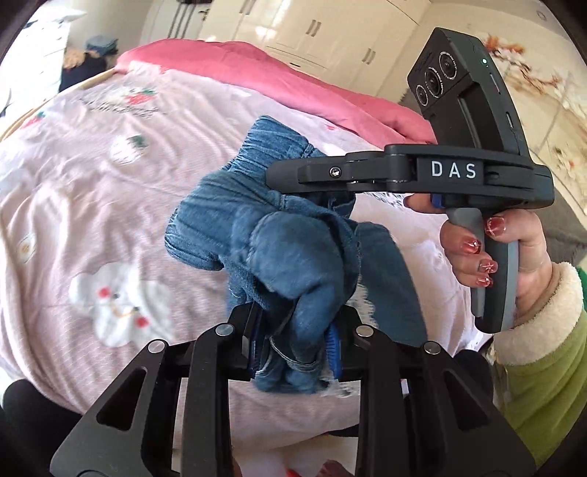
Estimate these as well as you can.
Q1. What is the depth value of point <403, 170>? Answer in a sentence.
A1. From the viewpoint of this photo, point <403, 170> is 7.6 cm away.

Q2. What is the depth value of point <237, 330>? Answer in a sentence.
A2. From the viewpoint of this photo, point <237, 330> is 7.7 cm away.

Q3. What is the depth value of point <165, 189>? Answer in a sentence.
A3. From the viewpoint of this photo, point <165, 189> is 24.2 cm away.

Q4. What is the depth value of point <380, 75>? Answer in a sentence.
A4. From the viewpoint of this photo, point <380, 75> is 228.8 cm away.

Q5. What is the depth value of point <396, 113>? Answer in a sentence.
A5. From the viewpoint of this photo, point <396, 113> is 102.0 cm away.

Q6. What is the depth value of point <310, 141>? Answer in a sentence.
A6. From the viewpoint of this photo, point <310, 141> is 52.3 cm away.

